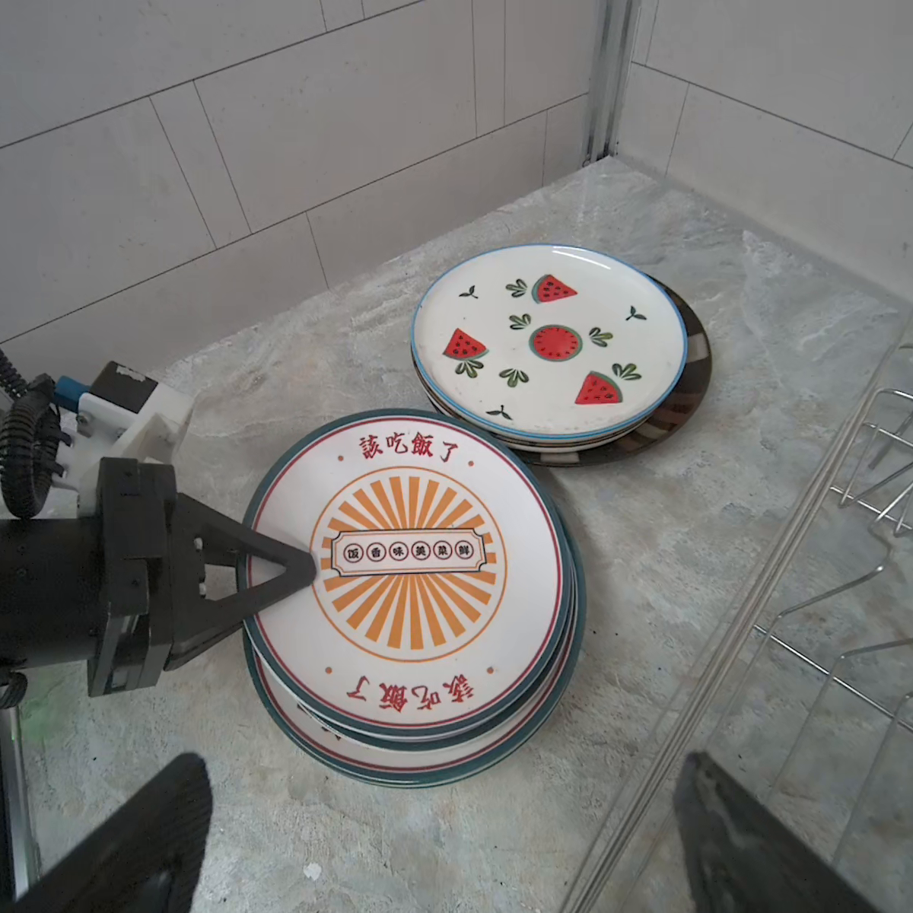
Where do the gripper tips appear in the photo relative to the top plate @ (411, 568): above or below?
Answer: below
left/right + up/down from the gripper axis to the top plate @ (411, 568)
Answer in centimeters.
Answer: left: 0.7, down: 8.7
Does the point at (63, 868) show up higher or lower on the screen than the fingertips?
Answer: lower
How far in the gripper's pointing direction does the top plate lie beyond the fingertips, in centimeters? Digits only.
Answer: 19.0
